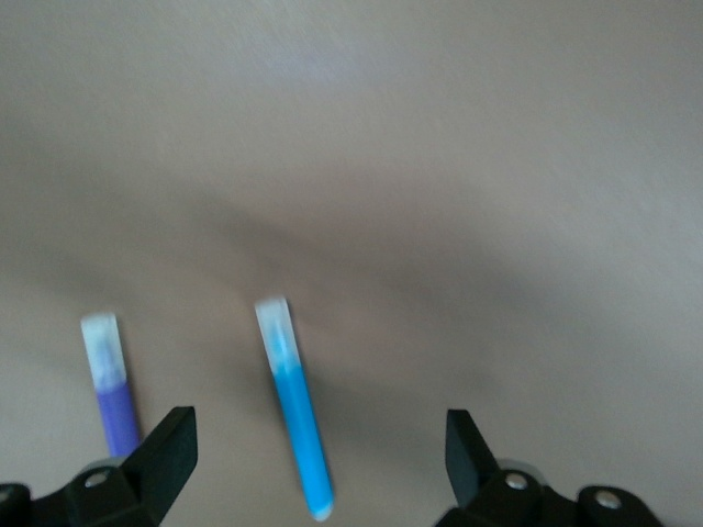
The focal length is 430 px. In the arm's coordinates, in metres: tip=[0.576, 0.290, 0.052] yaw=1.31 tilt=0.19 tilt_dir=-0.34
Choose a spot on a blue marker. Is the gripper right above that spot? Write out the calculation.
Blue marker: pixel (271, 312)
Going straight down, the gripper lands at: (333, 348)
Offset right in the image ≈ -0.030 m
Offset up in the image ≈ 0.022 m
Image right, in the arm's axes = (cos(yaw), sin(yaw)) = (cos(1.31), sin(1.31)) = (0.258, 0.966)
Image up, in the arm's axes = (-sin(yaw), cos(yaw)) = (-0.966, 0.258)
Move = offset right × image right + offset up × image up = -0.030 × (0.258, 0.966) + 0.022 × (-0.966, 0.258) = (-0.029, -0.023) m
Goal = tip + move = (0.576, 0.290) + (-0.029, -0.023) = (0.547, 0.267) m
Length of the move = √((-0.029)² + (-0.023)²) = 0.037 m
Lined up (within 0.02 m)? 0.037 ≥ 0.02, so no
